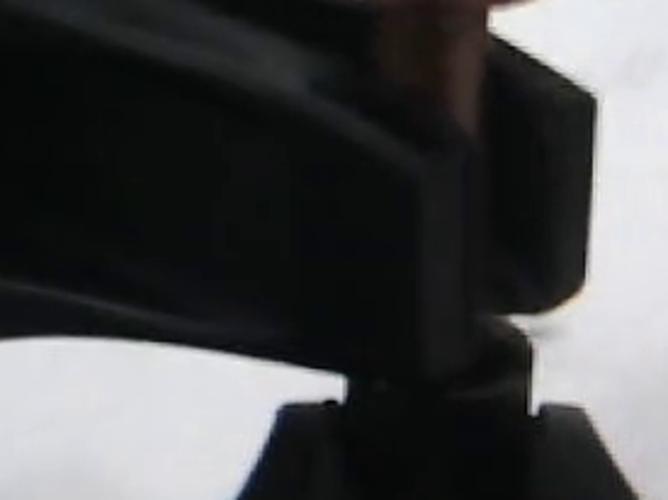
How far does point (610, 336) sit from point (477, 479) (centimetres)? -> around 25.8 centimetres
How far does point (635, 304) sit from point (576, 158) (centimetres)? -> around 26.3 centimetres
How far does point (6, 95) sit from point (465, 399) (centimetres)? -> around 5.3 centimetres
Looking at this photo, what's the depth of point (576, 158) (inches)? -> around 4.2 inches
